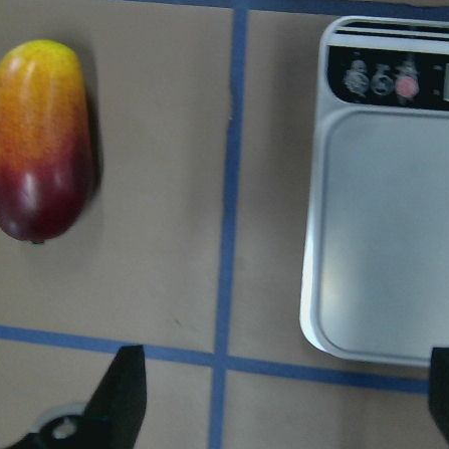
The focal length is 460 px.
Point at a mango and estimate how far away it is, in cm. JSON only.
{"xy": [36, 157], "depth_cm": 26.7}
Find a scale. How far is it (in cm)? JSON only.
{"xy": [431, 238], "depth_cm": 28.0}
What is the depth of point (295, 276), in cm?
30.1
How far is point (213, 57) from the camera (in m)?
0.300
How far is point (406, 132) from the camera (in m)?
0.276
